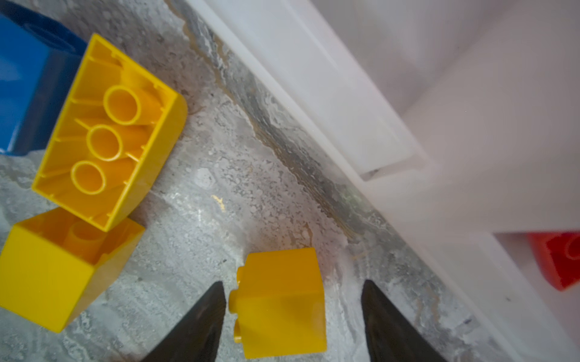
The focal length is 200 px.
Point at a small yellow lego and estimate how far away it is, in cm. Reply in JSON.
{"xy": [279, 301], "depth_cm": 8.8}
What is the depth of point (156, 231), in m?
0.112
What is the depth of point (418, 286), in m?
0.126
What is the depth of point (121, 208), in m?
0.085
